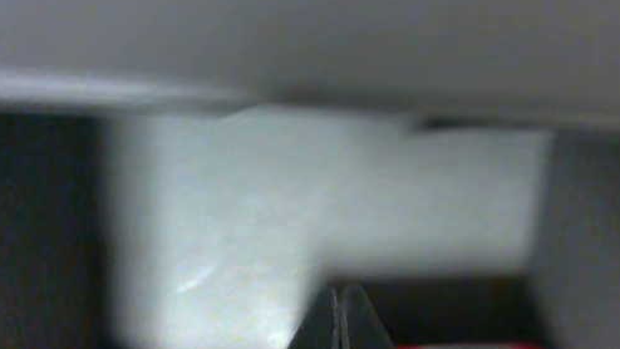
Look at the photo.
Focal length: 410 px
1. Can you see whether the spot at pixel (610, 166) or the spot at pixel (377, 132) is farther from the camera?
the spot at pixel (377, 132)
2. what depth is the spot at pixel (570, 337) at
142mm
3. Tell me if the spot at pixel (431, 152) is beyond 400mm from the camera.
no
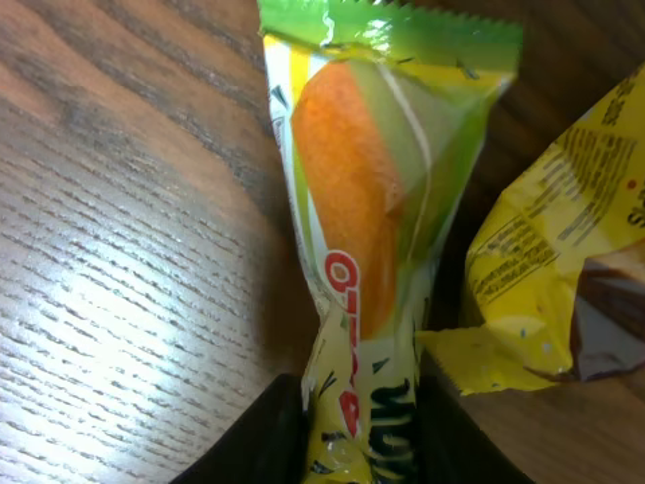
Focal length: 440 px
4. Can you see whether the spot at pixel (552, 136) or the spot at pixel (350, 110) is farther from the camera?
the spot at pixel (552, 136)
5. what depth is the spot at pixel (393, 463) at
77mm
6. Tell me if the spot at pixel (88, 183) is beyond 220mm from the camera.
no
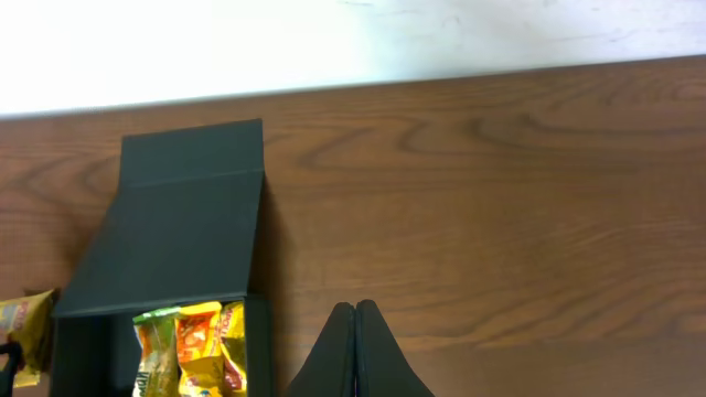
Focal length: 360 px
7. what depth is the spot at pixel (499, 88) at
493mm
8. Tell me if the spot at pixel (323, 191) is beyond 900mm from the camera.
no
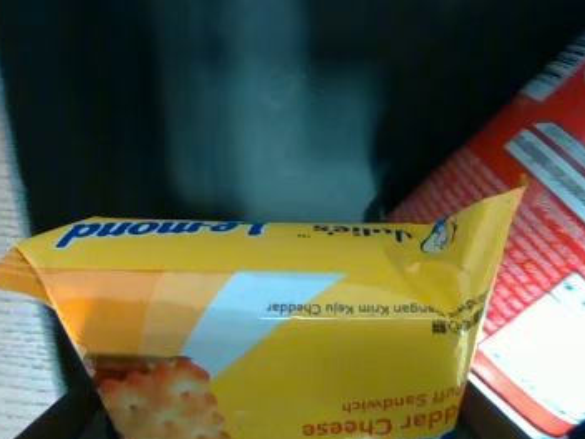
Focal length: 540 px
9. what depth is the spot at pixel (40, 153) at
100mm
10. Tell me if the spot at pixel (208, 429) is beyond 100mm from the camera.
no
